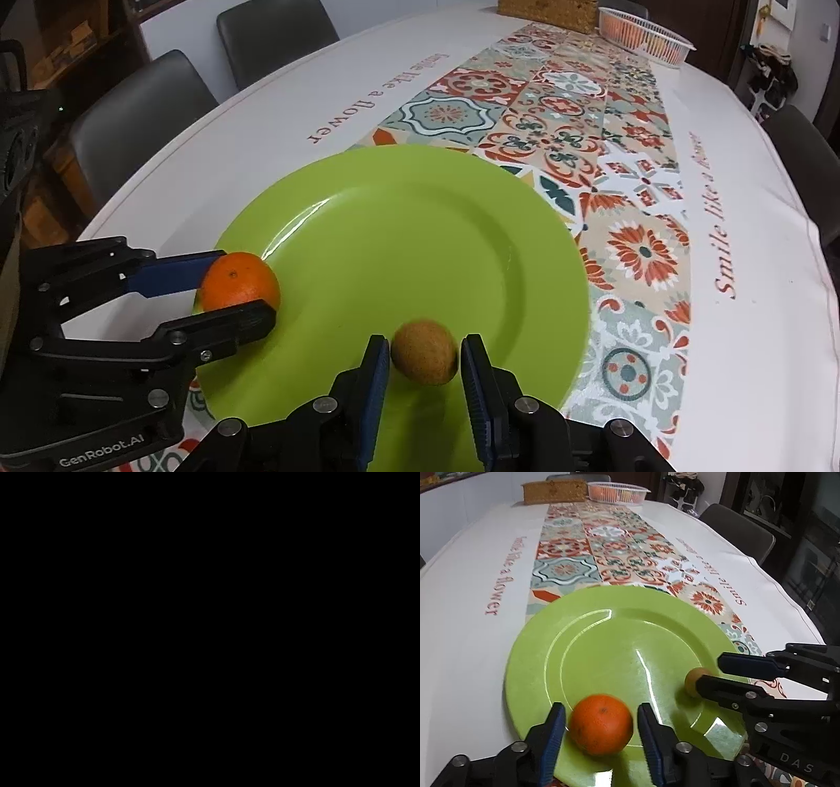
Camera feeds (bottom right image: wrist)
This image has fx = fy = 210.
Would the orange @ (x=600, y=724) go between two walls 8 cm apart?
Yep
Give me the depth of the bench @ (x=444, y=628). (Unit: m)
About 0.21 m.
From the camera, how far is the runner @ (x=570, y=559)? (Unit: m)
The depth is 0.32 m.
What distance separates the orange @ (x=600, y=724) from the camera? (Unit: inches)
Roughly 4 in from the viewpoint.
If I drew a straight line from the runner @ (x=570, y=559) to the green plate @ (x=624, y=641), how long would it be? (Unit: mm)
About 198 mm, straight-line.
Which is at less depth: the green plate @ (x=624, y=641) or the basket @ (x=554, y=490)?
the green plate
